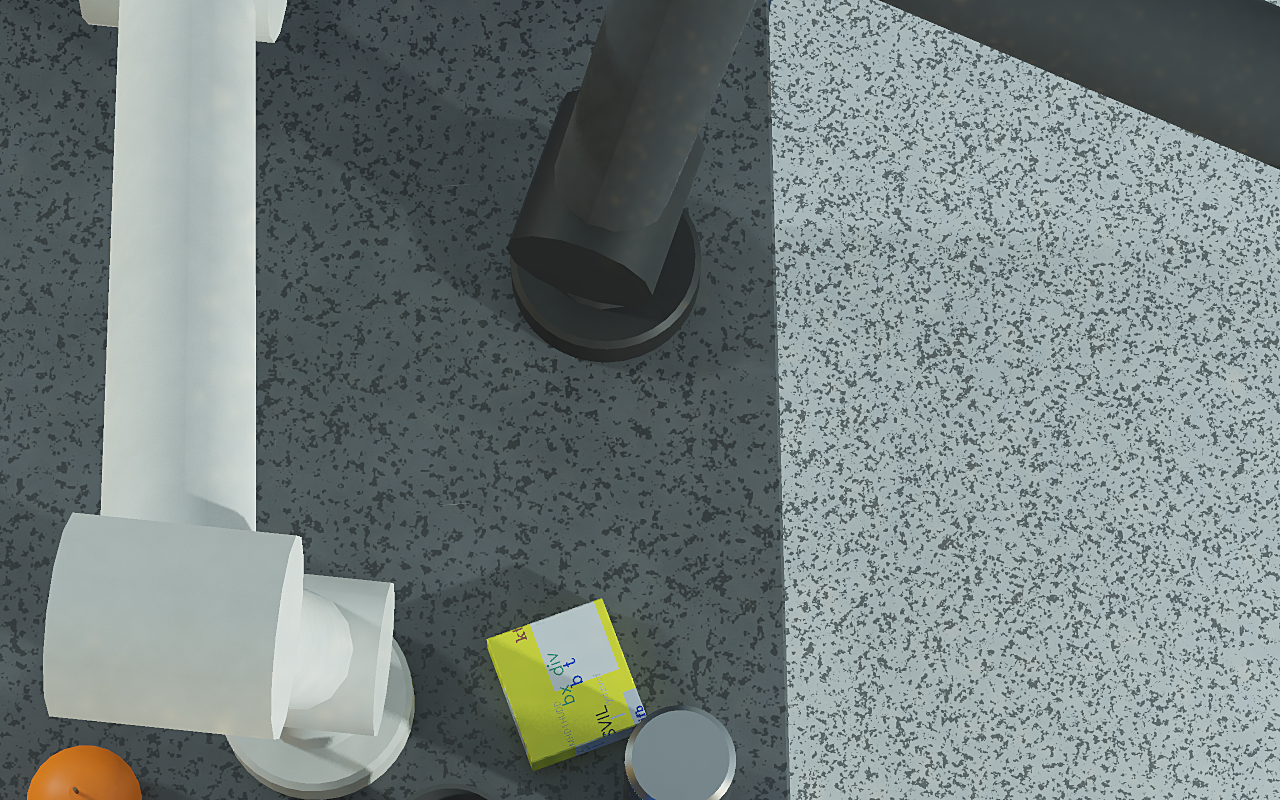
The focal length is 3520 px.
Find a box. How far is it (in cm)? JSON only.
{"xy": [566, 684], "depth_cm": 219.3}
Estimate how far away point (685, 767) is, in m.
2.081
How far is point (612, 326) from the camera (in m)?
2.256
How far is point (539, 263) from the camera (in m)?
2.166
